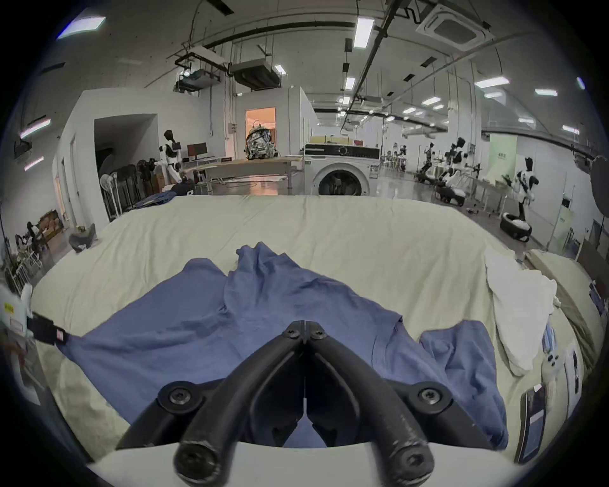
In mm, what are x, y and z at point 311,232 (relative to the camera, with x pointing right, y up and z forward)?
(20, 31, 507)

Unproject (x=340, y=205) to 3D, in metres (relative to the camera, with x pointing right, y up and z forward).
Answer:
(0.145, 0.153, 0.713)

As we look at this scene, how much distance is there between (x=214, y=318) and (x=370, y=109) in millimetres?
8471

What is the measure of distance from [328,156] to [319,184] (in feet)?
0.780

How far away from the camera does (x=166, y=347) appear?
7.78 inches

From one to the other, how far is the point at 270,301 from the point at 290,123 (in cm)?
646.7

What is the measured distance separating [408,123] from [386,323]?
8129 mm

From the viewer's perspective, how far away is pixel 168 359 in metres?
0.183

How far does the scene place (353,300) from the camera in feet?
0.948

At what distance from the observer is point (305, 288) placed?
0.316 metres

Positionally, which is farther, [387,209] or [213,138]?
[213,138]

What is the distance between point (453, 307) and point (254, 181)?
513.6 centimetres

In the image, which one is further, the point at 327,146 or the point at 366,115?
the point at 366,115

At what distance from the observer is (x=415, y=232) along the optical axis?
0.504 m

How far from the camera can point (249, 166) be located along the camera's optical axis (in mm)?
1216

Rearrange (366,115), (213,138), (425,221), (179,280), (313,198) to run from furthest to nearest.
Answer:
1. (366,115)
2. (213,138)
3. (313,198)
4. (425,221)
5. (179,280)

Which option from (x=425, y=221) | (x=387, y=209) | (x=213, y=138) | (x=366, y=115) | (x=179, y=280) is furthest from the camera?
(x=366, y=115)

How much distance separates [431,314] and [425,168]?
6866 millimetres

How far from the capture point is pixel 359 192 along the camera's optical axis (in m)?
1.385

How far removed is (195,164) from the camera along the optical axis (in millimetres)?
4492

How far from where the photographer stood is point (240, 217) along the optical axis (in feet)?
2.036

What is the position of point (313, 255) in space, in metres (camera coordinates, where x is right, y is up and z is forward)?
(0.020, -0.027, 0.410)

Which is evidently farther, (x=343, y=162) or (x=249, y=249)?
(x=343, y=162)
